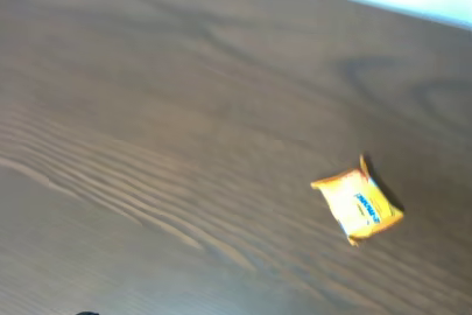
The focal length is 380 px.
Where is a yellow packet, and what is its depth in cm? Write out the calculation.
Location: (364, 212)
Opposite edges: (339, 174), (379, 231)
Apparent size = √((379 − 339)² + (231 − 174)²) = 70 px
True size ≈ 6.8 cm
Depth = focal length × true size / apparent size = 380 × 6.8 / 70 = 36.9 cm
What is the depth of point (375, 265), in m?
0.38
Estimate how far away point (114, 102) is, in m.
0.45
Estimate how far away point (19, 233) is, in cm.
41.8
